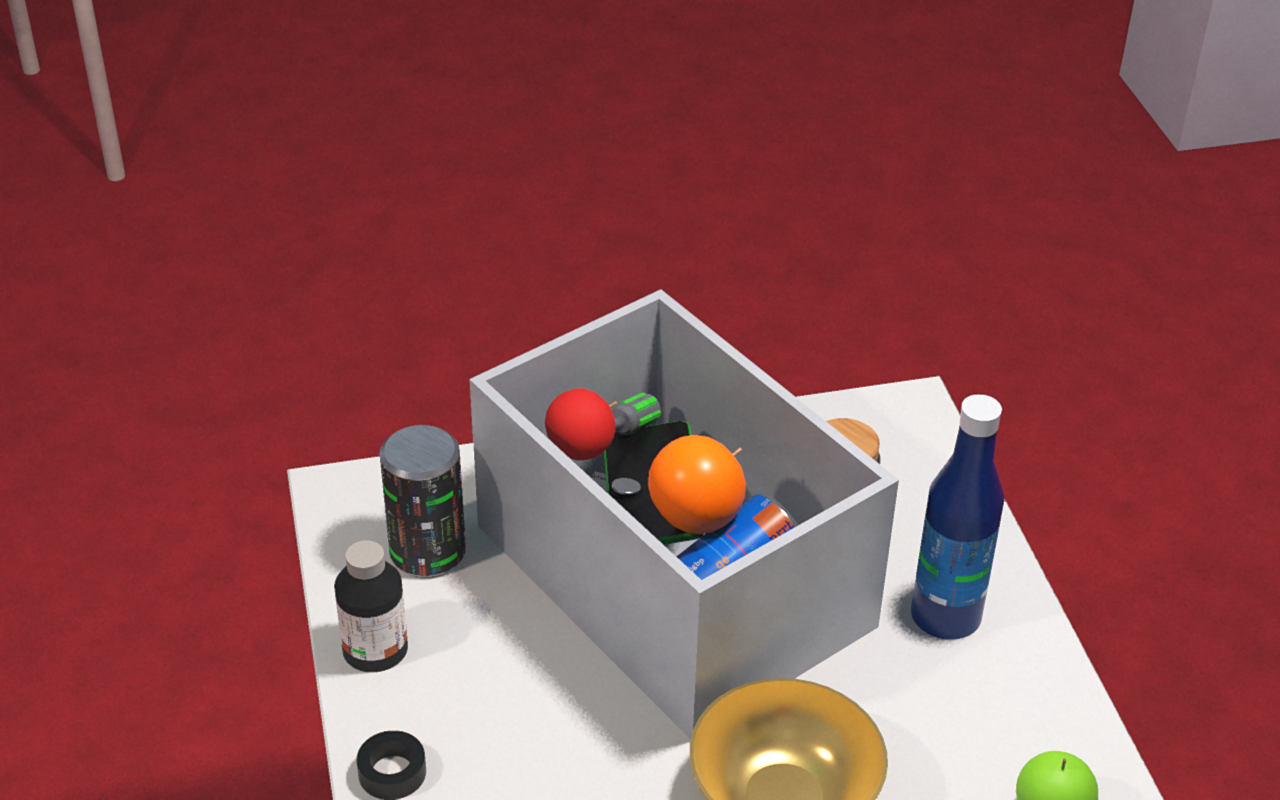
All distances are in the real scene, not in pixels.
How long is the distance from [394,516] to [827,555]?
0.37 meters

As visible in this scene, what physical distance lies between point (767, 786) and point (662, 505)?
0.758ft

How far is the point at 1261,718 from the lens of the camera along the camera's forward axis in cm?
236.6

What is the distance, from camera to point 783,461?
5.379 ft

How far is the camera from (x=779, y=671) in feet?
5.17

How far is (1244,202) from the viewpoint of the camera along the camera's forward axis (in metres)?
3.17

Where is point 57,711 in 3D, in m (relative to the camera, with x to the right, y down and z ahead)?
(-0.696, 0.372, 2.348)

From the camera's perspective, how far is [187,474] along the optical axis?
2659 millimetres

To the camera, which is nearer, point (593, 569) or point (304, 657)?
point (593, 569)

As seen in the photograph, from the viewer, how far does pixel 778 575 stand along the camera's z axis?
4.900 ft

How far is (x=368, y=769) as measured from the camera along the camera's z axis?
1.50m

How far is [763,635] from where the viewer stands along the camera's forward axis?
152.9cm

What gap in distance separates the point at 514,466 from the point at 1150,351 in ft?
5.04

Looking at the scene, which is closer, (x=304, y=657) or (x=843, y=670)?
(x=843, y=670)

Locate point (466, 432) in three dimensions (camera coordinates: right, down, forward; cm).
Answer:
(-24.1, 4.5, 273.1)

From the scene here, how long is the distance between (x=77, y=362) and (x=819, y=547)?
163.6 centimetres

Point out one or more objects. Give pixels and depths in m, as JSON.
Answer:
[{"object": "can", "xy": [423, 500], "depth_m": 1.614}]

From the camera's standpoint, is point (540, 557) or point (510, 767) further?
point (540, 557)
